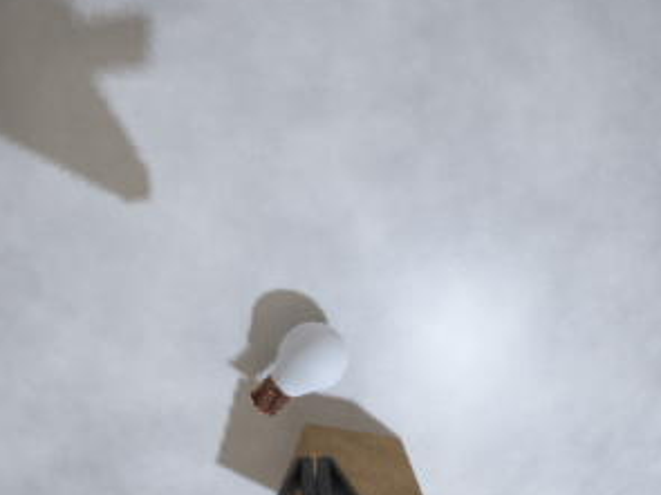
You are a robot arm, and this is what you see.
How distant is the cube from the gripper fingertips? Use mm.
107 mm
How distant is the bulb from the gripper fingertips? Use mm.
78 mm
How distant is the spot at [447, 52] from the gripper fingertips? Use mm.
182 mm
